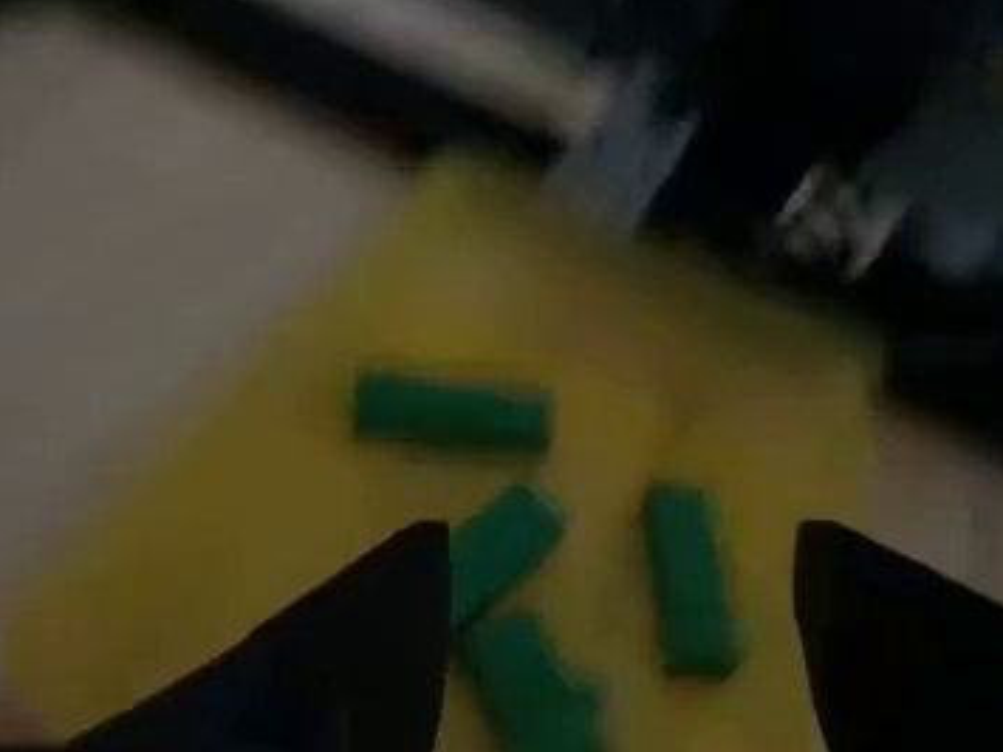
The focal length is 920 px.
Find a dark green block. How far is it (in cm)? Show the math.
Position in the image: (699, 631)
Edges: (654, 585), (724, 573)
Span in pixels = √((724 − 654)² + (585 − 573)²) = 71 px
True span ≈ 2.4 cm
Depth = focal length × true span ÷ span in pixels = 920 × 2.4 ÷ 71 = 31.1 cm
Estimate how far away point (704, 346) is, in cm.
38.5
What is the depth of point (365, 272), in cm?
31.5
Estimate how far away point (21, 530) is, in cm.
27.2
